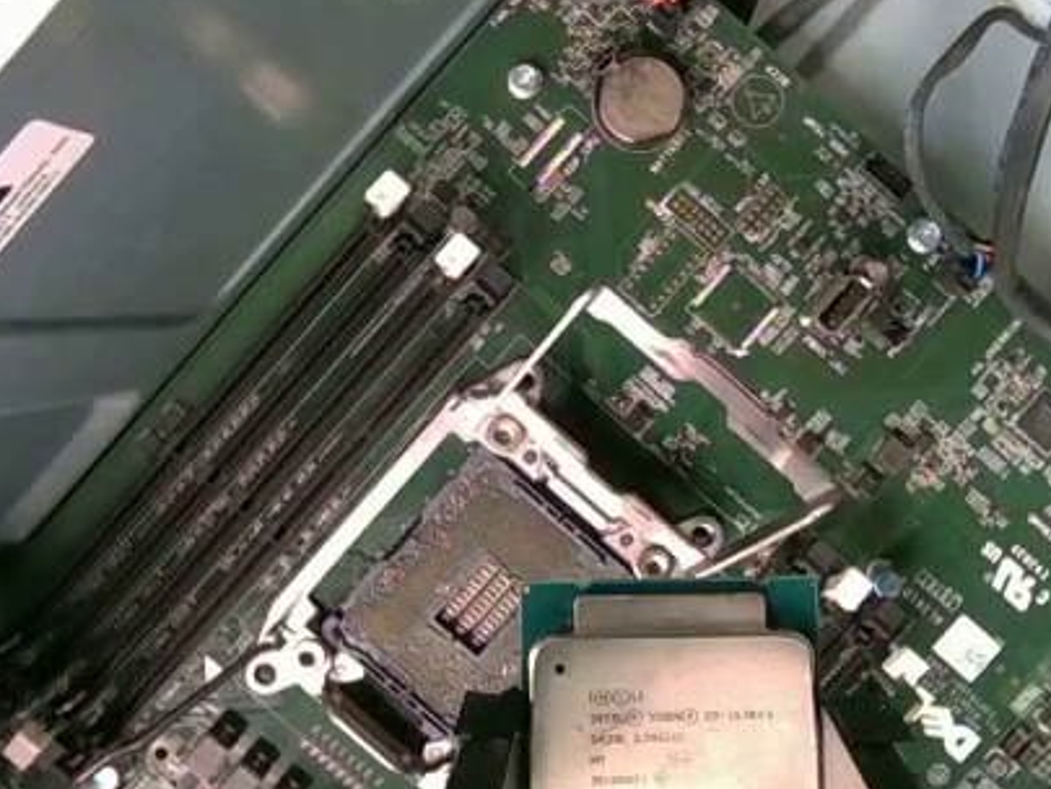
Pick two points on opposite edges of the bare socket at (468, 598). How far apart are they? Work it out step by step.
True span ≈ 5.9 cm
Edge pixels: (383, 688), (555, 508)
Apparent span = √((555 − 383)² + (688 − 508)²) = 249 px
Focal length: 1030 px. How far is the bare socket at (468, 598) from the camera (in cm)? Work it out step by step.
Distance = focal length × true span ÷ apparent span = 1030 × 5.9 ÷ 249 = 24.4 cm
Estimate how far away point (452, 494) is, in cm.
24.1
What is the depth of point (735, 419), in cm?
24.3
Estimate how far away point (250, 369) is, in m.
0.241
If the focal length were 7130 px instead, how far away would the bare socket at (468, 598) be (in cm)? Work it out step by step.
Distance = focal length × true span ÷ apparent span = 7130 × 5.9 ÷ 249 = 168.9 cm
